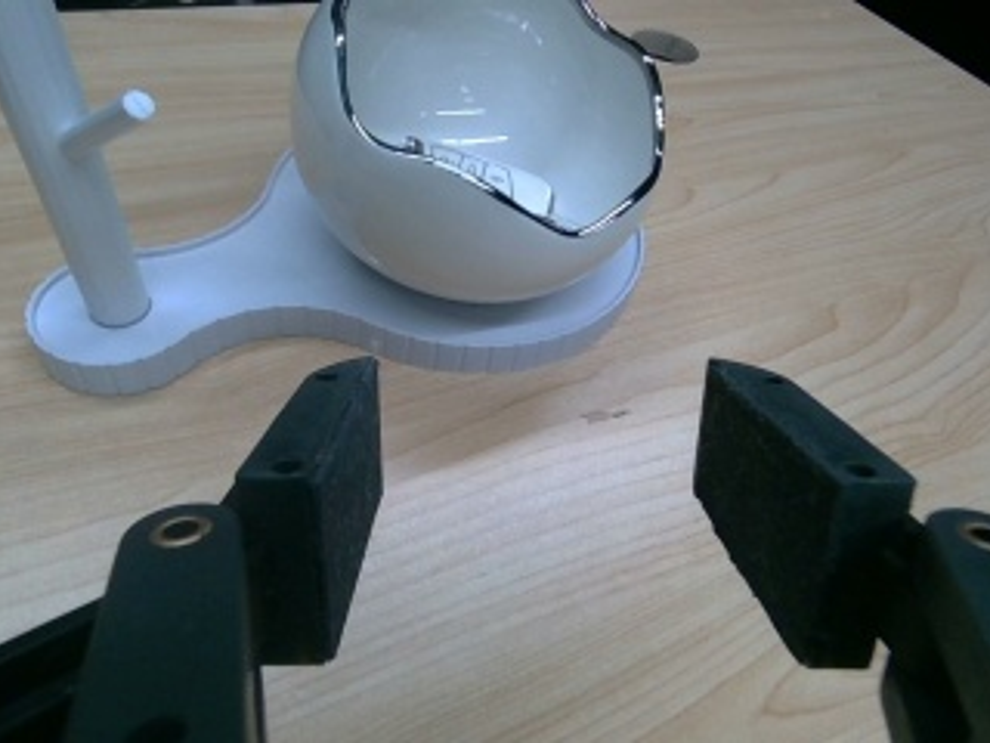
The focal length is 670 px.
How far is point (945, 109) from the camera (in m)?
0.48
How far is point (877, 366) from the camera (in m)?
0.30
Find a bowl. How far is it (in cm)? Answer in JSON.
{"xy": [477, 106], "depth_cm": 28.3}
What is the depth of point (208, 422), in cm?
22.9
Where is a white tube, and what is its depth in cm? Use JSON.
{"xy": [23, 35], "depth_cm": 16.1}
